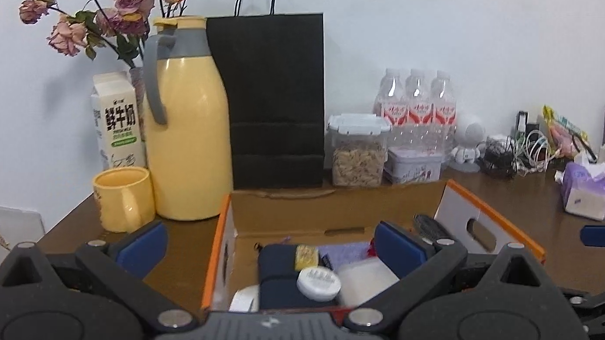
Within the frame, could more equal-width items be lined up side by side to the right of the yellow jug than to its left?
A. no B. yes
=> B. yes
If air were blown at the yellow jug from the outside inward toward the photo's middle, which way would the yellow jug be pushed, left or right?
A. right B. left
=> A. right
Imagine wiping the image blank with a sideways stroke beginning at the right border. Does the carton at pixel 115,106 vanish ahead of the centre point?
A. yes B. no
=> B. no
